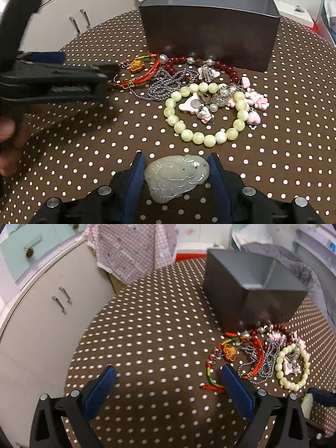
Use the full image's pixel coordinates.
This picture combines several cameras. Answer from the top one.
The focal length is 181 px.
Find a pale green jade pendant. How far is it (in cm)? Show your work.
Location: (176, 176)
Opposite edges: (148, 187), (206, 161)
Span in pixels = √((206 - 148)² + (187 - 161)²) = 64 px
Actual span ≈ 4.2 cm
Distance = focal length · actual span / span in pixels = 181 · 4.2 / 64 = 11.9 cm
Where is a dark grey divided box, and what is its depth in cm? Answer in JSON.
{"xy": [211, 24], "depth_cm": 15.5}
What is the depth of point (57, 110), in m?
0.177
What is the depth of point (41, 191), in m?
0.119
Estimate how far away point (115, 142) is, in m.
0.148
